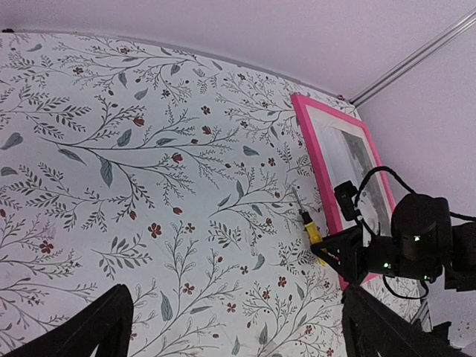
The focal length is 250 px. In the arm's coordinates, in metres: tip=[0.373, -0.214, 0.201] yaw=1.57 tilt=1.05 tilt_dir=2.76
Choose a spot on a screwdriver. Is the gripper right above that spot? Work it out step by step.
Screwdriver: at (314, 236)
Going straight down, the gripper lands at: (138, 296)
Offset right in the picture: about 0.268 m
Offset up in the picture: about 0.101 m
Picture right, in the arm's axes = (cos(yaw), sin(yaw)) = (cos(1.57), sin(1.57)) = (0.001, 1.000)
Picture up, in the arm's axes = (-sin(yaw), cos(yaw)) = (-1.000, 0.001)
Move = offset right * picture right + offset up * picture up = 0.268 * (0.001, 1.000) + 0.101 * (-1.000, 0.001) = (-0.101, 0.268) m
Target = tip + move = (0.373, -0.214) + (-0.101, 0.268) = (0.272, 0.054) m
Distance to move = sqrt((-0.101)^2 + 0.268^2) = 0.286 m
Lined up (within 0.02 m)? 0.286 >= 0.02, so no
